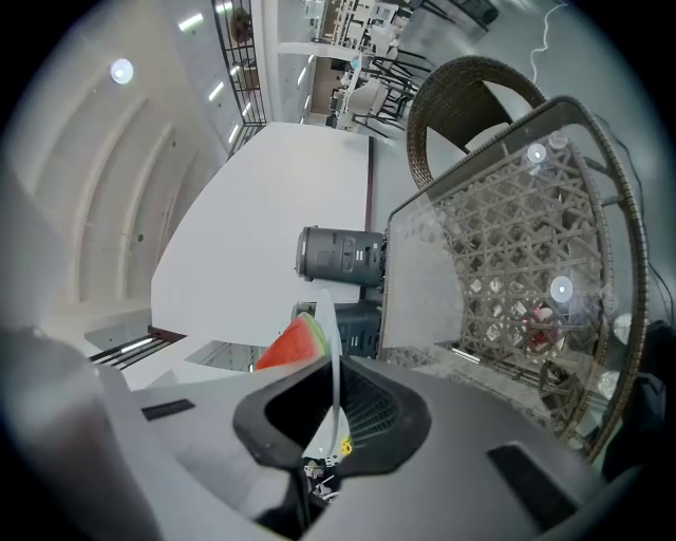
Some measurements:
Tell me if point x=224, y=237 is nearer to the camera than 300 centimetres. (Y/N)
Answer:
Y.
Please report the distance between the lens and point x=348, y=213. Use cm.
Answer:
~241 centimetres.
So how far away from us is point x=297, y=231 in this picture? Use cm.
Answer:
~224 centimetres.
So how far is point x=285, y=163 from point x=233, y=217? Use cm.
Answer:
~121 centimetres.
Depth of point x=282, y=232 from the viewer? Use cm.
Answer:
~219 centimetres.
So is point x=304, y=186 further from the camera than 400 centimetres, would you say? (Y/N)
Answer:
N.
